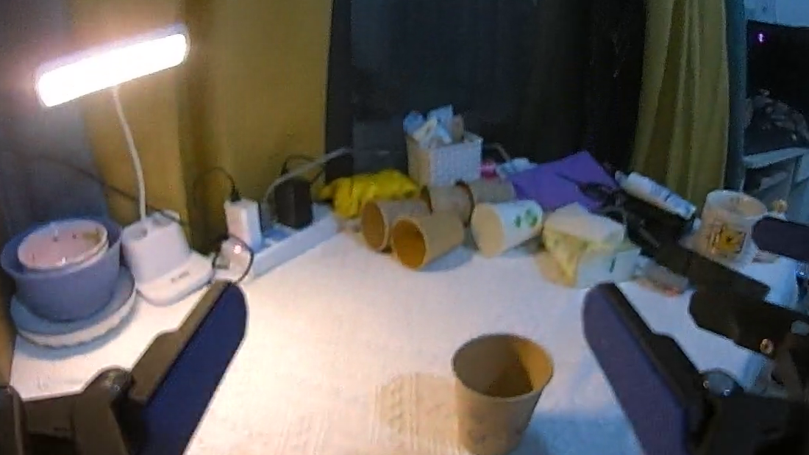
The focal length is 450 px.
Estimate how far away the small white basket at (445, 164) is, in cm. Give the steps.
Real size ≈ 11.6 cm
Opposite edges: (408, 162), (481, 157)
Size in the image = sqrt((481 - 408)^2 + (162 - 157)^2) = 73 px
Distance = focal length * real size / size in the image = 450 * 11.6 / 73 = 71.5 cm
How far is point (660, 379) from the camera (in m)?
0.071
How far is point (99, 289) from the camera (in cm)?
39.2
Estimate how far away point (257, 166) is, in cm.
60.8
